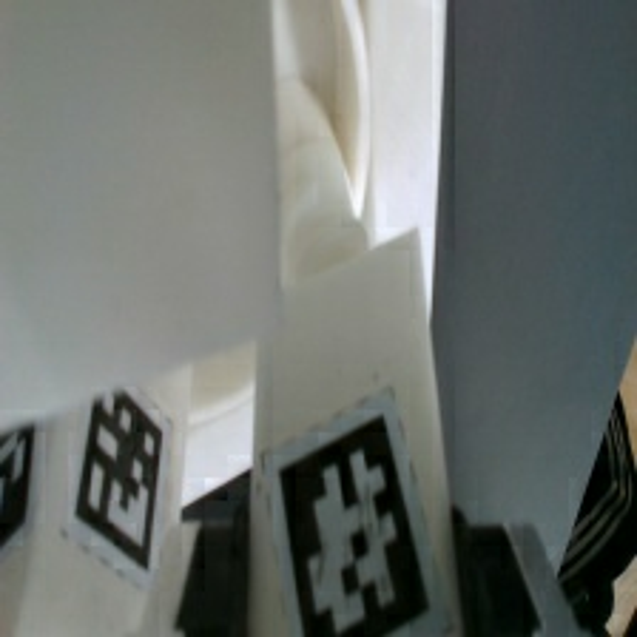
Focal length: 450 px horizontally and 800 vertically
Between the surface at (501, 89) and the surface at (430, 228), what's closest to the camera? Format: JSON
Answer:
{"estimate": "surface at (430, 228)"}
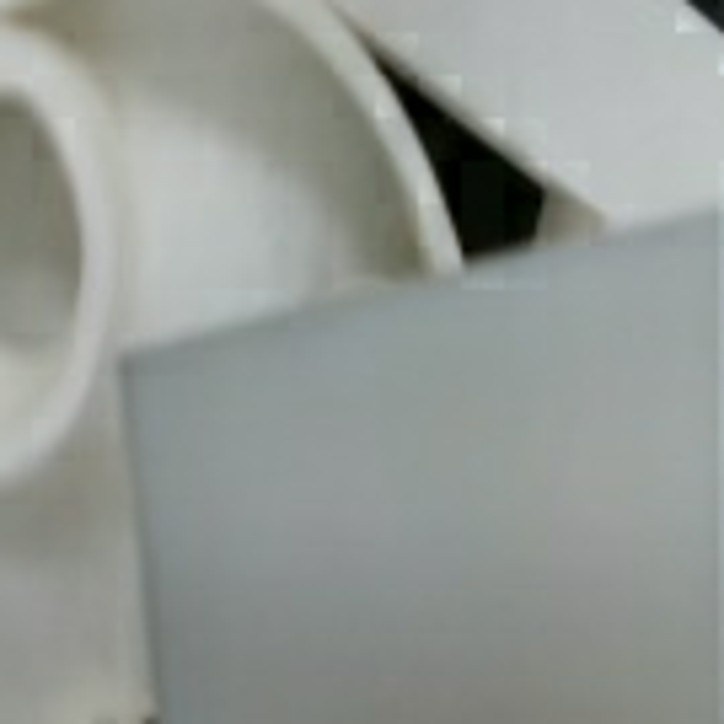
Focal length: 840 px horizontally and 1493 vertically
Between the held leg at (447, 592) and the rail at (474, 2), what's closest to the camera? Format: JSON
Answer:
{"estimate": "held leg"}
